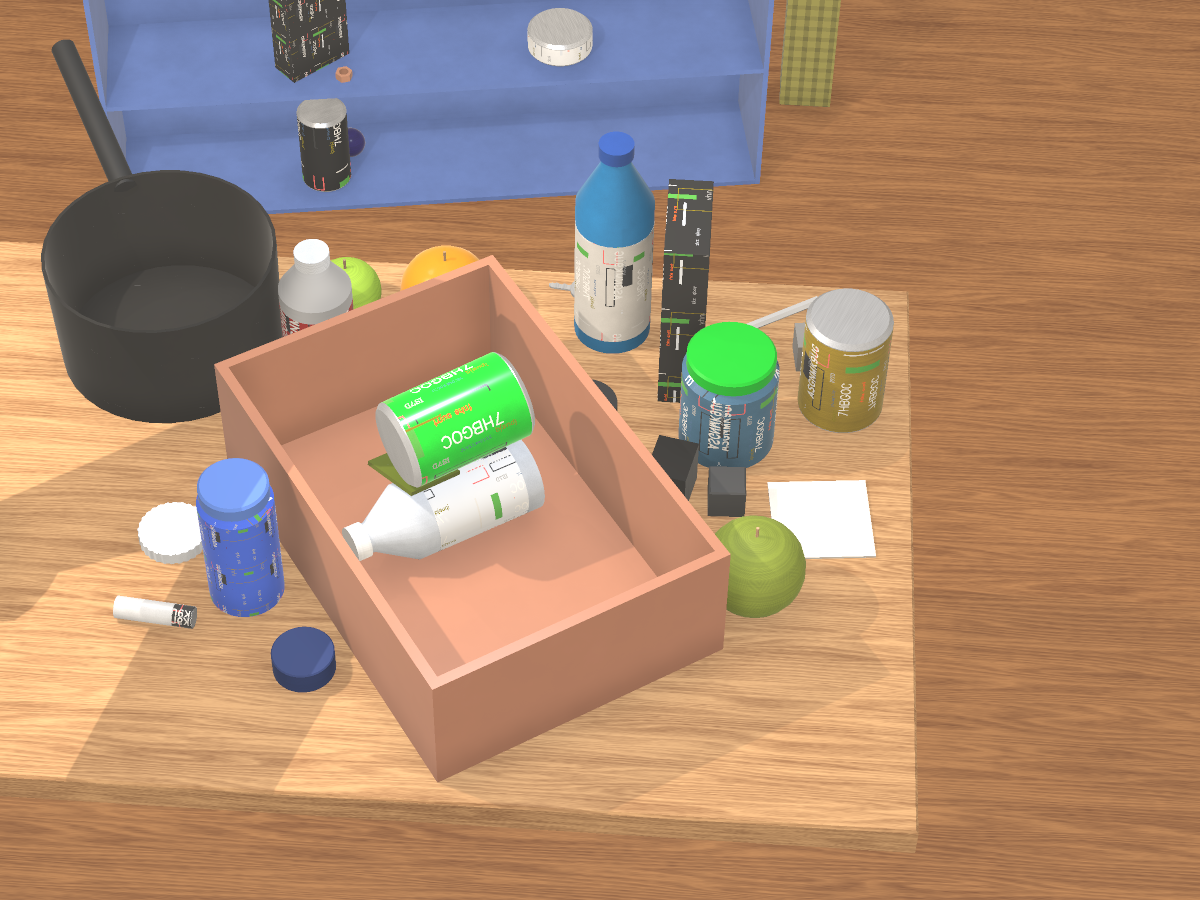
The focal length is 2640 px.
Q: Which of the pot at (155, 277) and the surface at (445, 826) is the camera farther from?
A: The surface at (445, 826)
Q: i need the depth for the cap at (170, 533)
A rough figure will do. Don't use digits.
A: Seven feet
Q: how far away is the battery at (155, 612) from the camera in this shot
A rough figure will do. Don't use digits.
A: Seven feet
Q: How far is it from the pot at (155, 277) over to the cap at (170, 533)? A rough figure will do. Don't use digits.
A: One foot
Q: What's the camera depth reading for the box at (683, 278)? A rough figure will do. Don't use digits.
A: Seven feet
